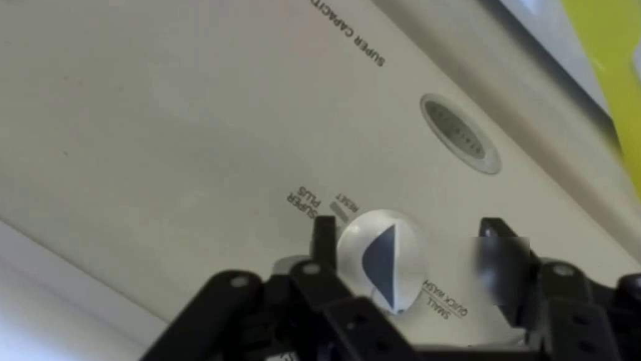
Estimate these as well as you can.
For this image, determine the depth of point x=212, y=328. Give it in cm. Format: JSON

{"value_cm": 9.8}

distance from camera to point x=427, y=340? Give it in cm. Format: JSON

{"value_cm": 19.3}

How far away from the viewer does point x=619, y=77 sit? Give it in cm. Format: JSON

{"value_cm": 19.8}

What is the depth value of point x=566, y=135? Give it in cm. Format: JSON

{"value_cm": 22.8}

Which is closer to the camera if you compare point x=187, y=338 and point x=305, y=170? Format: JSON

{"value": "point x=187, y=338"}

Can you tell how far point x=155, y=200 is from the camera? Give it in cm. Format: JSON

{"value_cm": 16.0}

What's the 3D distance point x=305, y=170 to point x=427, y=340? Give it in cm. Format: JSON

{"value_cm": 9.0}

